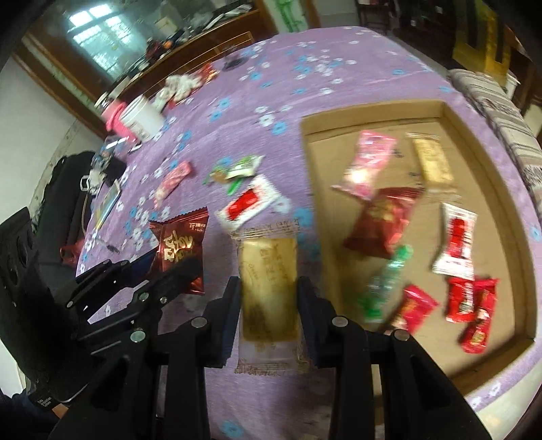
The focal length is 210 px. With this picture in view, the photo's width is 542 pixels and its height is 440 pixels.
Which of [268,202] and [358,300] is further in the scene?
[268,202]

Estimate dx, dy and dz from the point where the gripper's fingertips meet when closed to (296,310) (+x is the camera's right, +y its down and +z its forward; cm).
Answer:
(1.4, 1.0, -1.9)

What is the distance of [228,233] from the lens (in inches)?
9.42

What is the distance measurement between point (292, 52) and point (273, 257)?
0.49 m

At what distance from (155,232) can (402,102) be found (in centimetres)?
29.4

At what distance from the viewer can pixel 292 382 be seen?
15.0 cm

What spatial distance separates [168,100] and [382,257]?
2.171ft

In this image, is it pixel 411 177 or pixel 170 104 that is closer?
pixel 411 177

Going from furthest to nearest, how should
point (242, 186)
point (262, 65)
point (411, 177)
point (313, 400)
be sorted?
point (262, 65) > point (242, 186) > point (411, 177) > point (313, 400)

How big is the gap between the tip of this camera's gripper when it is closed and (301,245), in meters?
0.08

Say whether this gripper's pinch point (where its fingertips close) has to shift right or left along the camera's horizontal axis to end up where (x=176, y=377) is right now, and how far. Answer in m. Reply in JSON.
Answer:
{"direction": "left", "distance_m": 0.030}

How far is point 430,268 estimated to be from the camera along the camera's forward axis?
0.464 feet

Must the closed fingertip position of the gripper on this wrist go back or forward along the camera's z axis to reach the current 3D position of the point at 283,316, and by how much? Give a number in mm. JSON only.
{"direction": "back", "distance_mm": 19}

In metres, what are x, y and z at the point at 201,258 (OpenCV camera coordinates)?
(-0.049, 0.022, 0.144)

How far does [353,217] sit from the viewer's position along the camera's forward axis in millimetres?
190

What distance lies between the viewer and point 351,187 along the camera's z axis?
18.6 centimetres

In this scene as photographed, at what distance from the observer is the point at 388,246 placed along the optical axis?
145 millimetres

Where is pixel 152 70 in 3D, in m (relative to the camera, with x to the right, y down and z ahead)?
(-0.677, -0.913, 0.806)

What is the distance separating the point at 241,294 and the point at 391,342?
0.08 m

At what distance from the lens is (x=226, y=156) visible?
290 millimetres

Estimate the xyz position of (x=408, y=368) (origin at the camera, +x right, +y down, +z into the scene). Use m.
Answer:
(0.047, 0.048, 0.047)

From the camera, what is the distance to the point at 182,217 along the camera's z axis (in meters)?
0.15

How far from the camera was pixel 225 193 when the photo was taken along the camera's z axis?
10.39 inches

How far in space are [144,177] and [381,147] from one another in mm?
418

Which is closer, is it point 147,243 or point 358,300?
point 358,300

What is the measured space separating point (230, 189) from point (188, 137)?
18.5cm

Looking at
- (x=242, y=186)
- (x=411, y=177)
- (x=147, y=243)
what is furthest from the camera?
(x=147, y=243)
